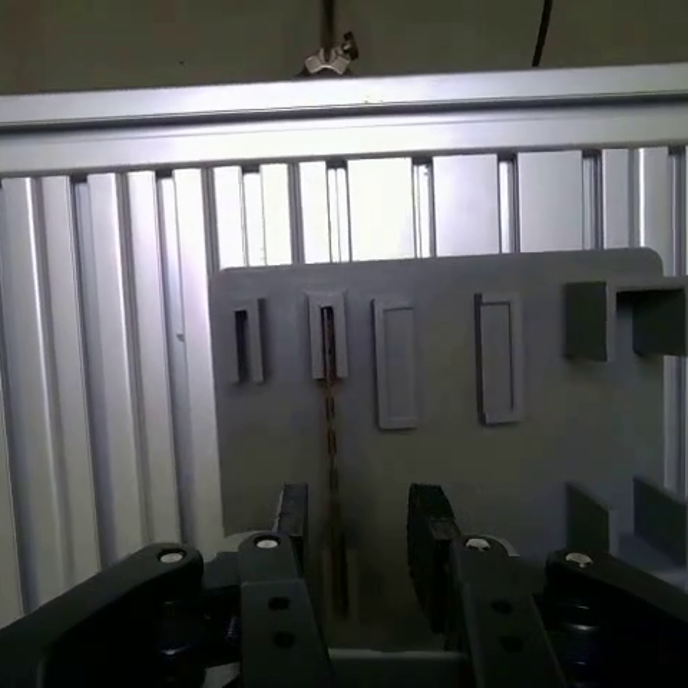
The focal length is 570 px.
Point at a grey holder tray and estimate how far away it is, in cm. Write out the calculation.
Position in the image: (496, 383)
Edges: (221, 463), (662, 439)
Span in pixels = √((662 - 221)² + (463 - 439)²) = 442 px
Real span ≈ 20.5 cm
Depth = focal length · real span / span in pixels = 570 · 20.5 / 442 = 26.4 cm
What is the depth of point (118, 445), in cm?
26.9
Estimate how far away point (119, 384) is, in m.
0.266
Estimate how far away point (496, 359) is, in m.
0.251
